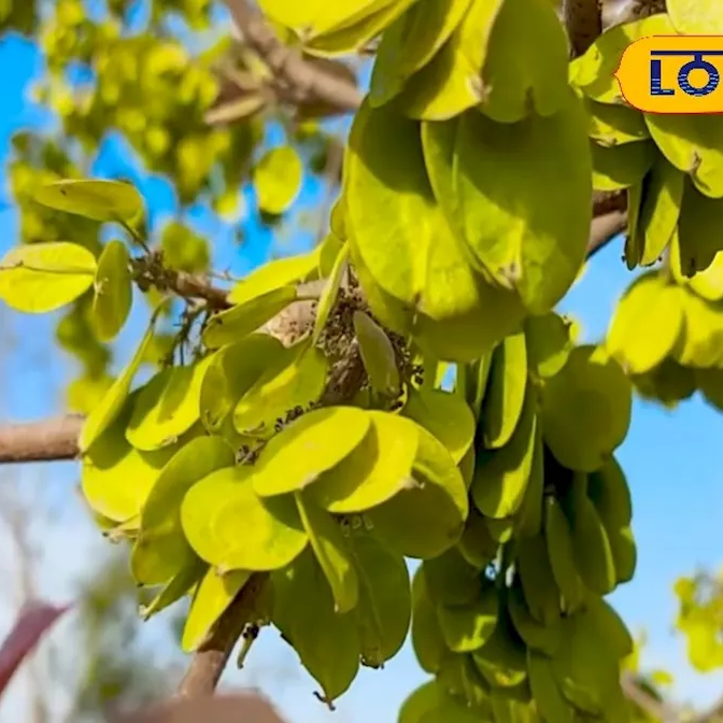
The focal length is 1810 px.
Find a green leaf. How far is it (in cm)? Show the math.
Location: (414, 245)
Edge pixels: (356, 116), (469, 358)
Span in the image = √((469 − 356)² + (358 − 116)²) = 267 px
True span ≈ 2.8 cm
Distance from the camera = focal length × true span / span in the image = 1810 × 2.8 / 267 = 19.0 cm
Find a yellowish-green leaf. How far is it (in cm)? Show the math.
Location: (518, 196)
Edge pixels: (532, 0), (556, 303)
Span in the image = √((556 − 532)² + (303 − 0)²) = 304 px
True span ≈ 3.0 cm
Distance from the camera = focal length × true span / span in the image = 1810 × 3.0 / 304 = 17.9 cm
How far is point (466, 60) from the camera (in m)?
0.178
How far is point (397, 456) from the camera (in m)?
0.201
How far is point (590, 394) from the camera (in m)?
0.261
